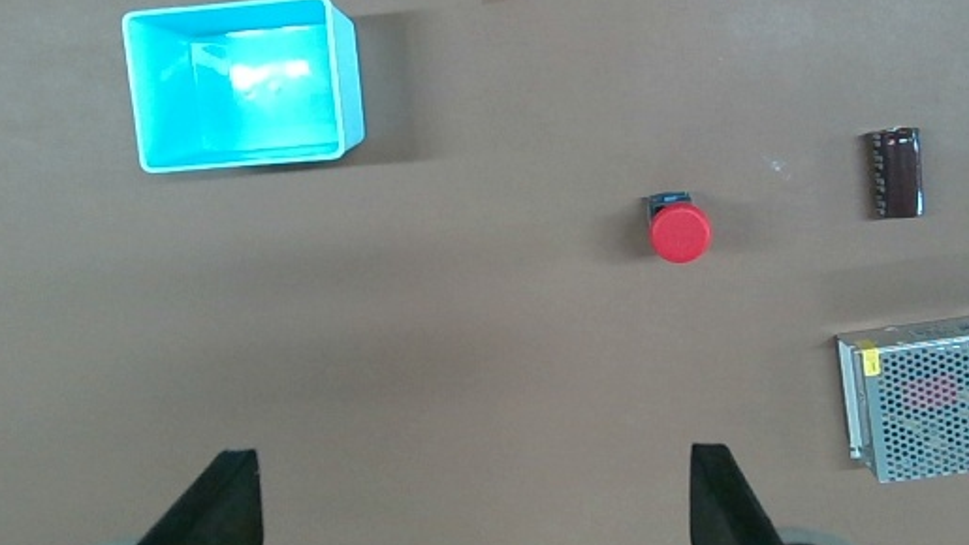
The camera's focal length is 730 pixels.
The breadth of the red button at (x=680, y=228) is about 1.5 inches.
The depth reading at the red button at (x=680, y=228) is 18.3 inches.
